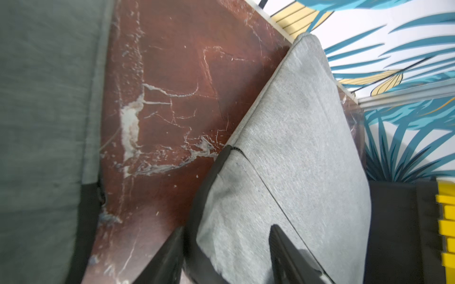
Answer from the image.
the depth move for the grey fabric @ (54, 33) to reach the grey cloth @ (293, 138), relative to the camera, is farther
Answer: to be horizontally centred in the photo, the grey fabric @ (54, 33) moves right.
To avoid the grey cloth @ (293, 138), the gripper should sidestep left.
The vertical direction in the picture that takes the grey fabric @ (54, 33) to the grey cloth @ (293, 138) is down.
